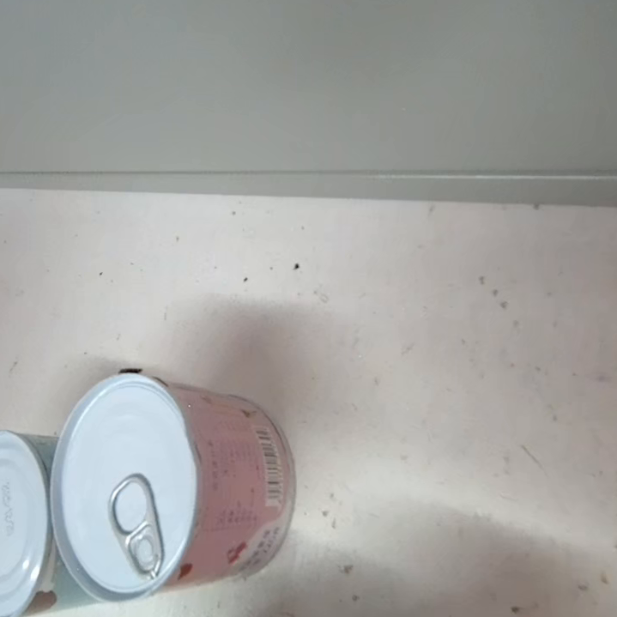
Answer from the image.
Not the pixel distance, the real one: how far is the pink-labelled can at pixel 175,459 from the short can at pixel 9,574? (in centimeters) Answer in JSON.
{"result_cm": 10.1}
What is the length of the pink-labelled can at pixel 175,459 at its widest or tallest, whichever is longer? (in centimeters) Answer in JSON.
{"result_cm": 9.5}
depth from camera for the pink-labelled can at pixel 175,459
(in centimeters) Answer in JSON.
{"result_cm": 19.4}
